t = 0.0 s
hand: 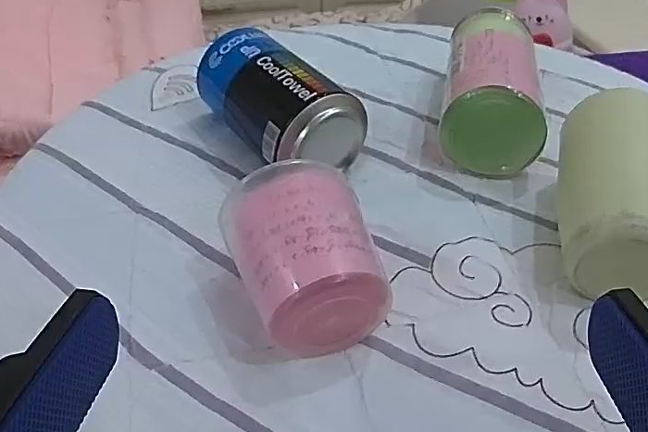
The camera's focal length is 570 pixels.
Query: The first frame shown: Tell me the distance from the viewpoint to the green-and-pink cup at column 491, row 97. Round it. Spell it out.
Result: thirty-three centimetres
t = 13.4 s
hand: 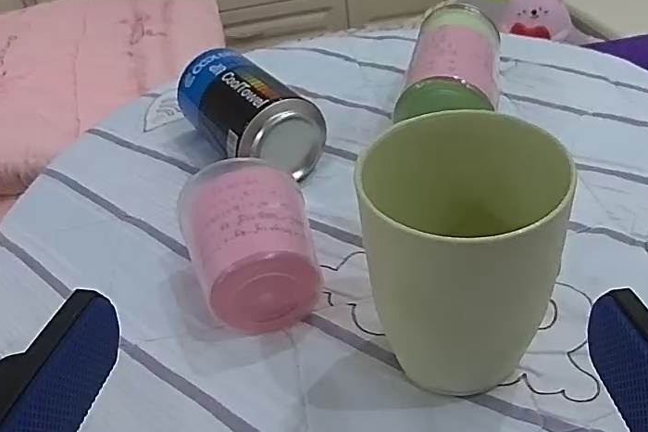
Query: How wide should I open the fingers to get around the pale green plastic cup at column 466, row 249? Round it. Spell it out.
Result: seven centimetres
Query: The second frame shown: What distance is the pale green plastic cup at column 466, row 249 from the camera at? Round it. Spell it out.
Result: seventeen centimetres
